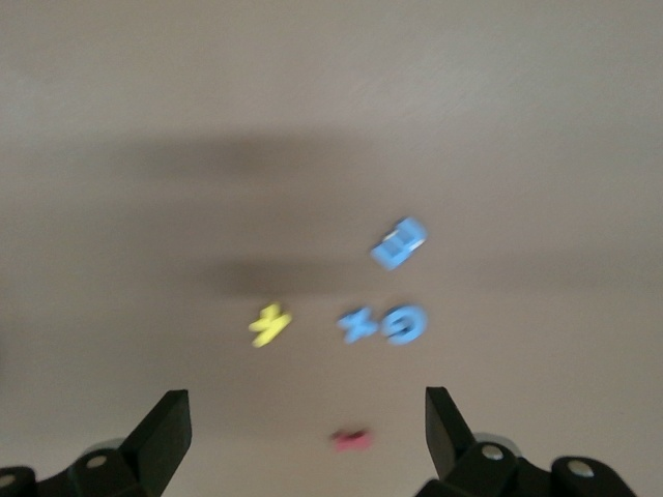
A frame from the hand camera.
<question>Gripper-frame vertical error to the dark red letter @ (351, 440)? (in centimeters) Return JSON. Count down as positive.</question>
<answer>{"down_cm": 14}</answer>
<question>Lateral shift needed to align the end effector with the yellow letter @ (271, 324)? (in centimeters) Return JSON. Count right as positive.</question>
<answer>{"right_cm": -4}</answer>
<question>What depth does the camera see the dark red letter @ (351, 440) at? (in centimeters) Return JSON.</question>
<answer>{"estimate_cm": 37}</answer>
<question>Which way, and how far, should the hand shift sideways to be centered on the dark red letter @ (351, 440)? (in centimeters) Return JSON. Count right as positive.</question>
<answer>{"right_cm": 3}</answer>
